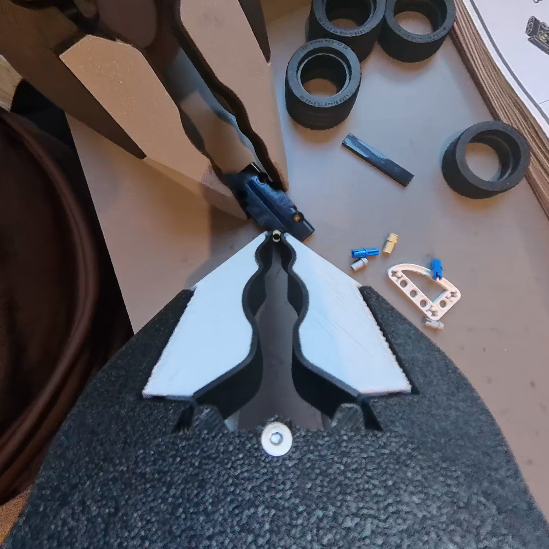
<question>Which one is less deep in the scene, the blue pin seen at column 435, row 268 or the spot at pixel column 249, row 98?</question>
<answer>The spot at pixel column 249, row 98</answer>
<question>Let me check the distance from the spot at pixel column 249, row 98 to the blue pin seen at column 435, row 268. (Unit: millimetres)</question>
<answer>134 millimetres</answer>
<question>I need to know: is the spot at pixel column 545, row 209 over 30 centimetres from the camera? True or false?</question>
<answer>False</answer>
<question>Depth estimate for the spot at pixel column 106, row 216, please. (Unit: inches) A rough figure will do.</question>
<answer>7 inches</answer>
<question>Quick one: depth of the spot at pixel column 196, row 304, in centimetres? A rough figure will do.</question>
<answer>9 centimetres</answer>
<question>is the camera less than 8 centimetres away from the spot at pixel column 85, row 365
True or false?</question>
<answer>False</answer>
